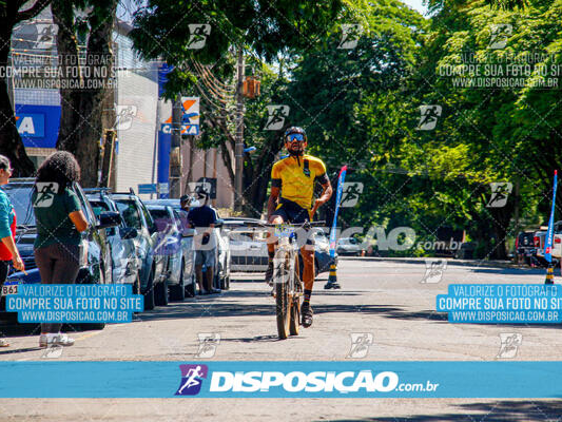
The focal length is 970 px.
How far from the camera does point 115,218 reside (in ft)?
37.7

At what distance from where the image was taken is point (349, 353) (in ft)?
28.8

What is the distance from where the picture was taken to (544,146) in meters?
41.7

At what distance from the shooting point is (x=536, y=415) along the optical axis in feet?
19.8

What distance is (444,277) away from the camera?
94.9ft

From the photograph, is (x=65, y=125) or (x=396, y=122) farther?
(x=396, y=122)

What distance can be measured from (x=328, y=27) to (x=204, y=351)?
11.2 m

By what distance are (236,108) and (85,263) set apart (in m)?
26.3

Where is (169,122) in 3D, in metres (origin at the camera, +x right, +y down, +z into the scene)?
(-4.52, -3.56, 39.32)

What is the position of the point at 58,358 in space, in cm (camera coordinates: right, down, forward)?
(-202, 133, 882)

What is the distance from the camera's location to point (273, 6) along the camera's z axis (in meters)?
17.5

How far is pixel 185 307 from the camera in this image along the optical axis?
1576 centimetres

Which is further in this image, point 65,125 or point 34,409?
point 65,125

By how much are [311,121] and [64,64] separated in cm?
2237

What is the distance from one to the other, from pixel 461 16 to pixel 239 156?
1373 cm

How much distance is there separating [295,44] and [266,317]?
6580 millimetres

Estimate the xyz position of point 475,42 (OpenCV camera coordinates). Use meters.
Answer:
(8.08, -7.01, 40.36)

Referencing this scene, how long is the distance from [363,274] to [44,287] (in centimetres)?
2157

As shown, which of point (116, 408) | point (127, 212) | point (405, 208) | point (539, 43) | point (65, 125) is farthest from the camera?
point (405, 208)

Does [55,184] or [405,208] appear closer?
[55,184]

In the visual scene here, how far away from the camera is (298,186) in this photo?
10.5m

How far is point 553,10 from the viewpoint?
3762cm

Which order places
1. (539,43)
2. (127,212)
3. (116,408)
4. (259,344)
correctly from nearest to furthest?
(116,408) < (259,344) < (127,212) < (539,43)
